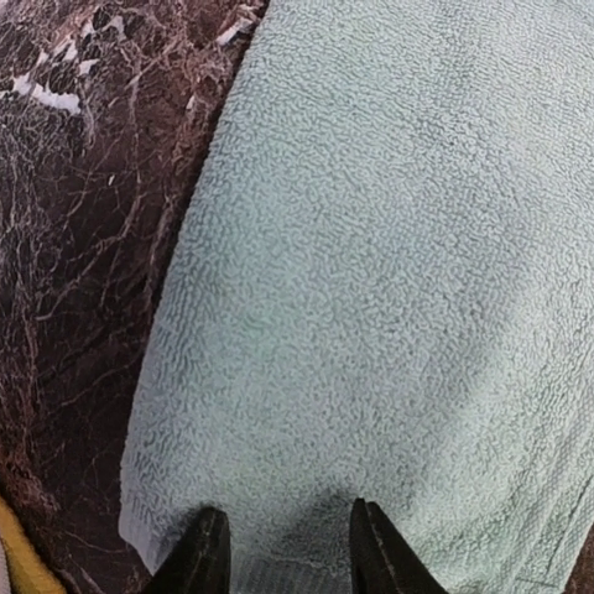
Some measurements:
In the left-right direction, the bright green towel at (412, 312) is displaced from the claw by 3 cm to the right.
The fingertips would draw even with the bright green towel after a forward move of 2 cm.
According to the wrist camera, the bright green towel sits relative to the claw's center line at 5 cm up.
